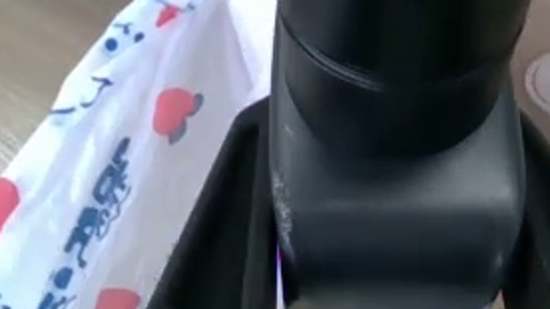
[request] I'd like the distance from the camera to the point at 22,16.
[reply] 50.6 centimeters
[request] Farther one, the point seen at 413,56 or the point at 252,222?
[reply] the point at 252,222
[request] Not the pixel distance, the real one: how far is the point at 22,16 from the point seen at 413,56?
[reply] 49.5 centimeters
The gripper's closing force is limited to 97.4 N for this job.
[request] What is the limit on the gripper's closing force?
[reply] The closing force is limited to 97.4 N.
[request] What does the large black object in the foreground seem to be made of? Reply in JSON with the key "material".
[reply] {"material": "plastic"}
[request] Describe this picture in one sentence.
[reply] A bulky, smooth black object fills much of the close-up view, with a white sheet-like material printed with red and blue designs to its left.
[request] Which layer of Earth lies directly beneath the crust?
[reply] The mantle
